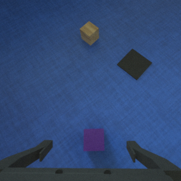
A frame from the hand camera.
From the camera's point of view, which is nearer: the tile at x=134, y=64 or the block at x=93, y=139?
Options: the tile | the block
the block
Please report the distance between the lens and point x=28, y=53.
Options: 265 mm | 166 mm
265 mm
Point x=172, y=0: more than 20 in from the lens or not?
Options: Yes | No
No
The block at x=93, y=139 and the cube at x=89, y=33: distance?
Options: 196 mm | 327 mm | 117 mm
196 mm
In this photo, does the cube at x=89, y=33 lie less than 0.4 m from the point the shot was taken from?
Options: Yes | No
Yes
